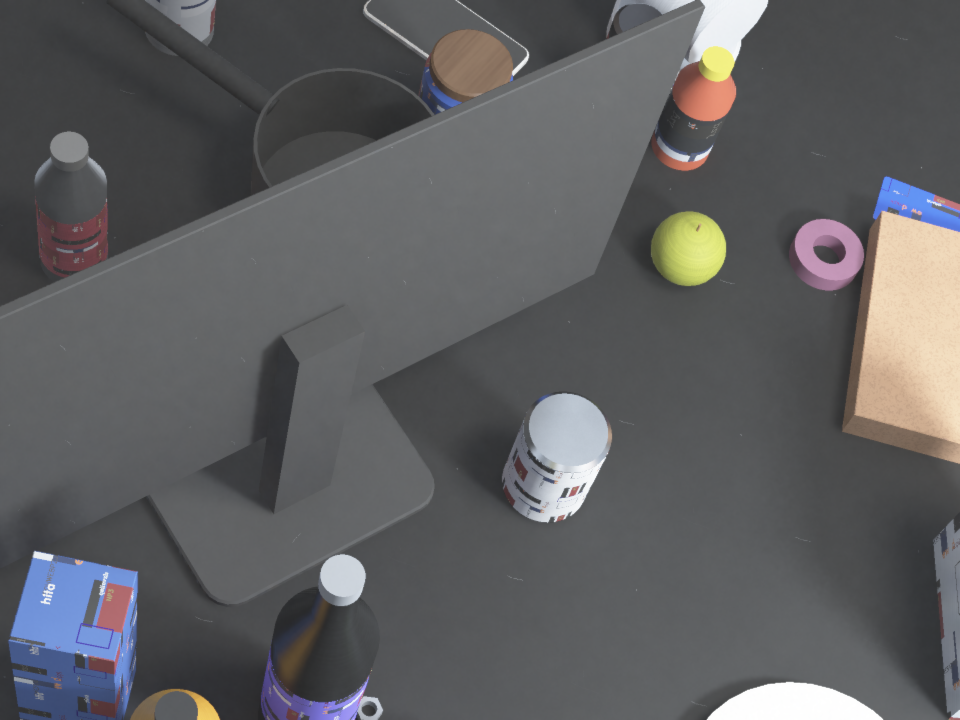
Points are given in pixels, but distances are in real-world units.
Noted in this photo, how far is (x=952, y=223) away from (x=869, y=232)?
0.290 feet

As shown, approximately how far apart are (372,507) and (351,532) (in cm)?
2.9

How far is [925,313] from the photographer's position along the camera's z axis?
1782 millimetres

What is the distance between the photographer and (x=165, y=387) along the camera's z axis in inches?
53.12

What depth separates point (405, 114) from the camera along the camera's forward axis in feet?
5.77

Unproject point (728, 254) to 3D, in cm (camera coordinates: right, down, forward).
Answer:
(23.4, -9.9, 182.1)

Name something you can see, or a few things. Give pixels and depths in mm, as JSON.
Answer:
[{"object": "card", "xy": [917, 205], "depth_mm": 1883}, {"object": "can", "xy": [556, 456], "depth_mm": 1567}]

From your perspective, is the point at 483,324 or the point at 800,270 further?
the point at 800,270

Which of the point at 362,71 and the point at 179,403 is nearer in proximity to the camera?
the point at 179,403

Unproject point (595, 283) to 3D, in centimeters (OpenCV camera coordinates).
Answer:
(10.6, -7.0, 178.2)

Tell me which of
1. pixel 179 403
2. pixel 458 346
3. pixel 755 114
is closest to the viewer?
pixel 179 403

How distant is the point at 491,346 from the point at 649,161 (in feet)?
0.87

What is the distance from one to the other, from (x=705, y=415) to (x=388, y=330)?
1.213 feet

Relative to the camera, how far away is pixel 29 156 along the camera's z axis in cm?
174.9

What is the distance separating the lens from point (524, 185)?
55.71 inches

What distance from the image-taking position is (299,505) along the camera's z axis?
1.62 meters

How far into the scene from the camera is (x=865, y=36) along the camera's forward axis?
6.480 ft

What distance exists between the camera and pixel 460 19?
6.204ft
